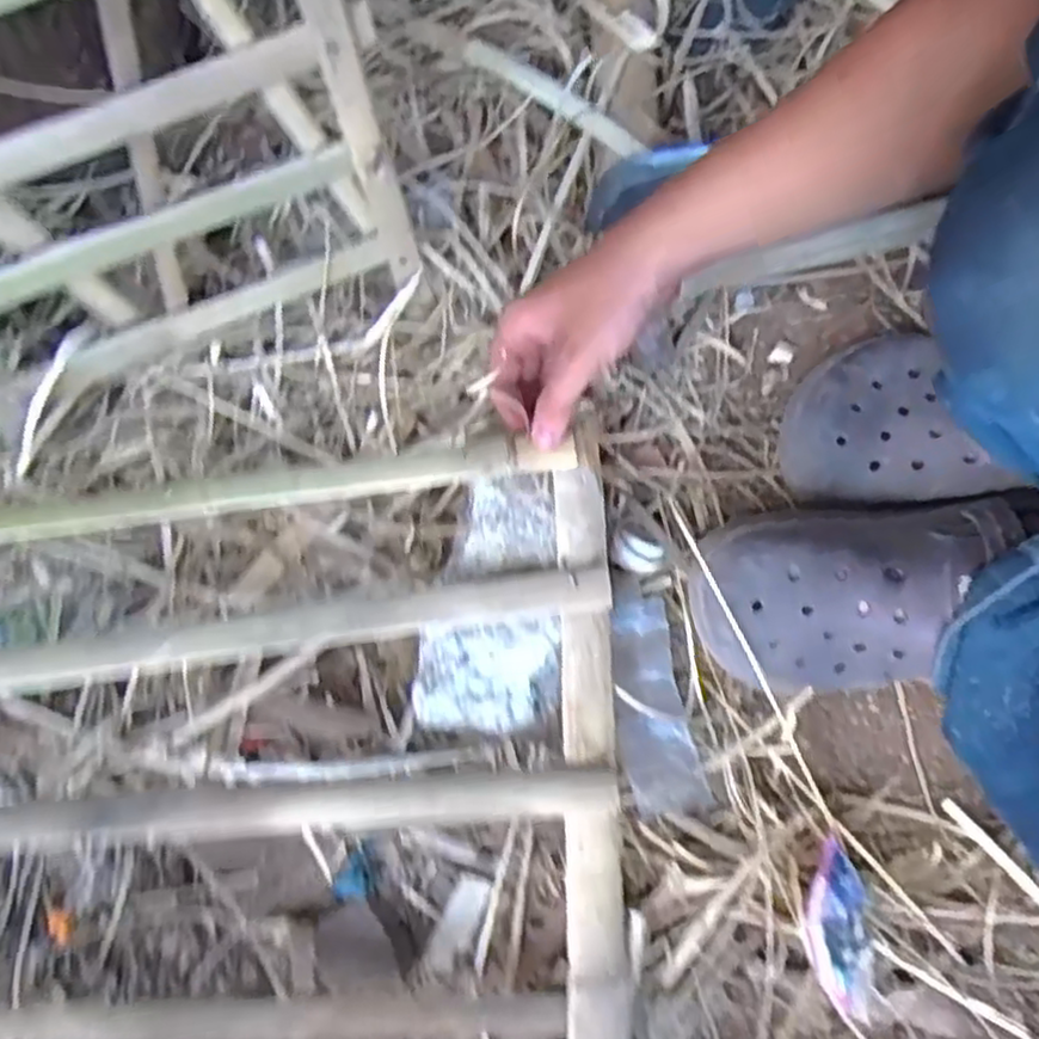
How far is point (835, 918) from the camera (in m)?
0.454
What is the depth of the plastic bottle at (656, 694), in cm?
50.0
